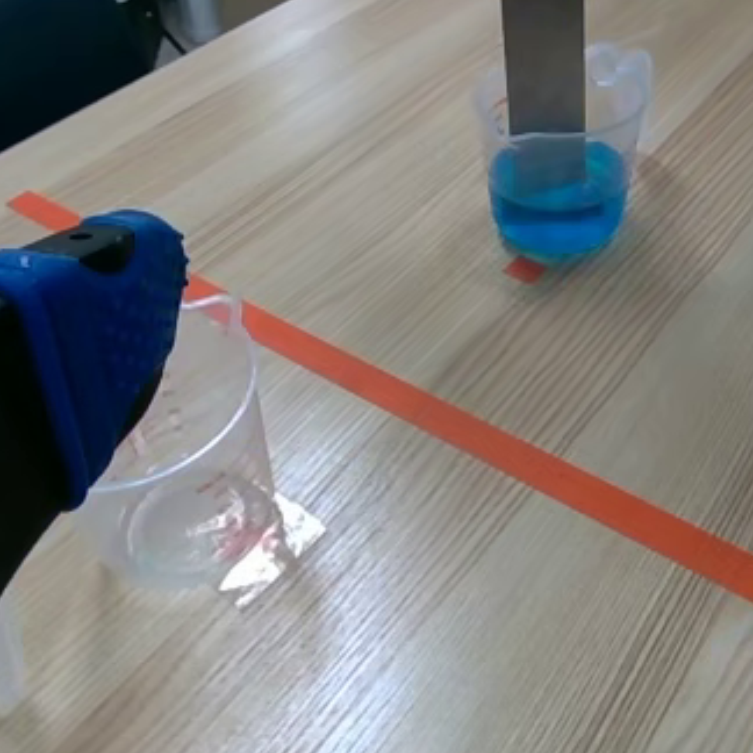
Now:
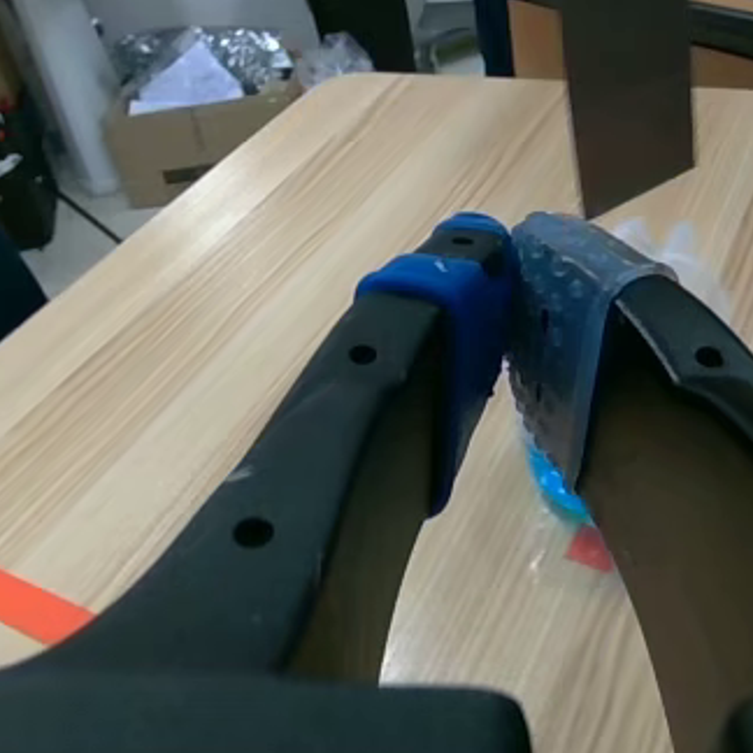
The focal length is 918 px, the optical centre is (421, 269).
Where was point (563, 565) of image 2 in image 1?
[499, 276]
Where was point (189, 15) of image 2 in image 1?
out of view
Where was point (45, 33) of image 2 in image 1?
out of view
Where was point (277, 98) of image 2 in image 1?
out of view
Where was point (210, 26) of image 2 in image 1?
out of view
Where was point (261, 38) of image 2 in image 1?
out of view
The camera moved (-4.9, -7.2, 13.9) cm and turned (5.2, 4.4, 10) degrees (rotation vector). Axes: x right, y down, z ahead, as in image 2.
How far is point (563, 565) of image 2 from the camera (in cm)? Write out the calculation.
In image 1: (499, 276)
Lens distortion: small
Corrected for the turn = (499, 276) rotated by (-5.2, -4.4, -10) degrees = (436, 351)
Shift in y = 351 - 565 = -214 px
Pixels from centre = 351 - 269 = 82 px
Depth = (focal length * move down - pixels from centre * move ahead) / shift = (918 * (-7.2) - 82 * 13.9) / (-214) = (-6609.6 - 1139.8) / (-214) = -7749.4 / (-214) = 36.2 cm
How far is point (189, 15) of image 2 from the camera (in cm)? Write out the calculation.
In image 1: out of view, so can't triangulate
Estimated depth ~ 255.6 cm
